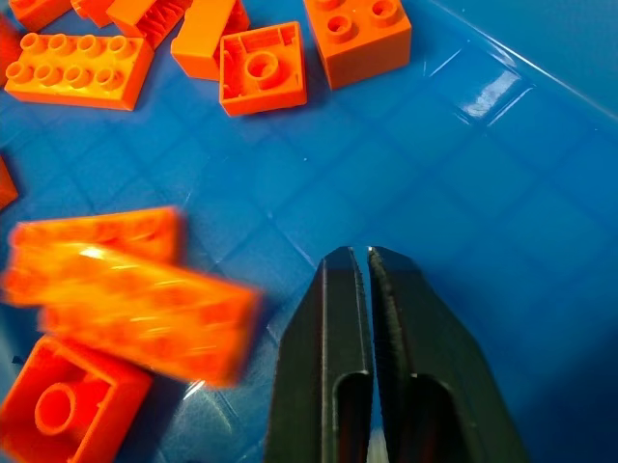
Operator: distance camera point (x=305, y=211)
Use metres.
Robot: 0.131
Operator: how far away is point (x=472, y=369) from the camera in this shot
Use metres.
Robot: 0.060
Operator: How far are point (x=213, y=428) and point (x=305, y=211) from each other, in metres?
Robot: 0.073
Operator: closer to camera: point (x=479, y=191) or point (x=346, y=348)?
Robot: point (x=346, y=348)
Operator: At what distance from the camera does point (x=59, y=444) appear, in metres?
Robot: 0.104
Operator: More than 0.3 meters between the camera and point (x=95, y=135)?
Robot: No.
